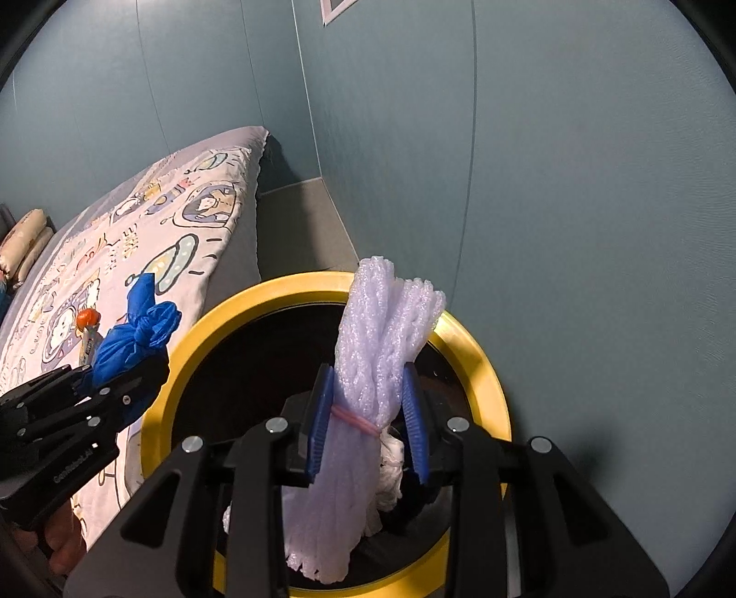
### The surface at x=176, y=347 — depth, in centimetres?
Around 20.3 cm.

### Is the separation between the surface at x=325, y=263 and the camera under 200 cm?
Yes.

### Tell me how far into the scene the surface at x=456, y=112 sits, measured from the camera. (Unit: centimetres)
Around 22.5 cm.

### depth from camera for the surface at x=260, y=328
(Unit: centimetres)
Around 24.6 cm.

